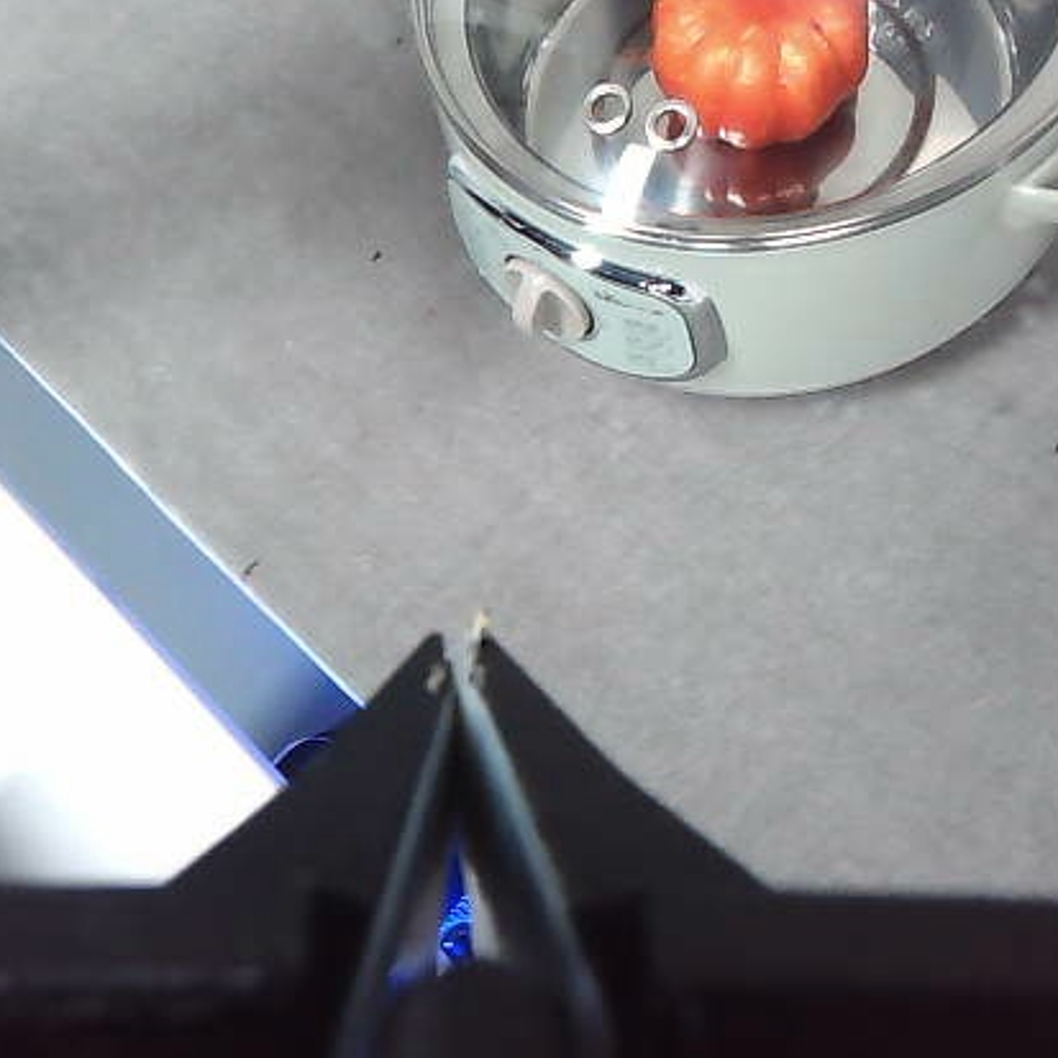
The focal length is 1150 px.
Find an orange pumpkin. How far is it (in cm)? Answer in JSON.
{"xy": [759, 32], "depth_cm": 40.8}
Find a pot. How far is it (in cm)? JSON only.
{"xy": [698, 265], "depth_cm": 36.7}
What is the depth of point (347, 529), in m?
0.500
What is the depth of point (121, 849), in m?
0.474
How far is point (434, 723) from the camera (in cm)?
10.5
